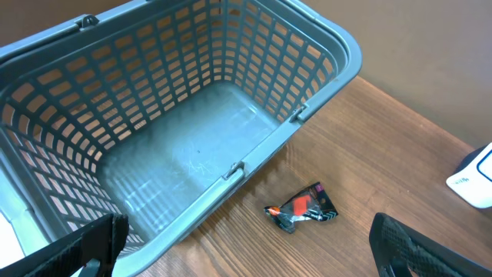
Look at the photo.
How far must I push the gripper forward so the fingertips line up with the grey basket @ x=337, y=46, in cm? Approximately 30.8 cm.
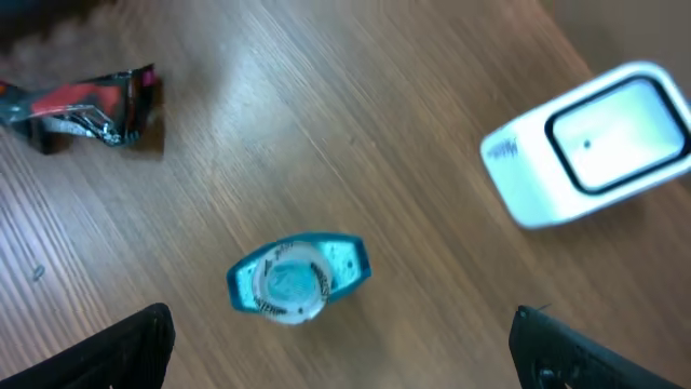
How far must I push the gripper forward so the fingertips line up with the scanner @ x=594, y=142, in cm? Approximately 18.6 cm.
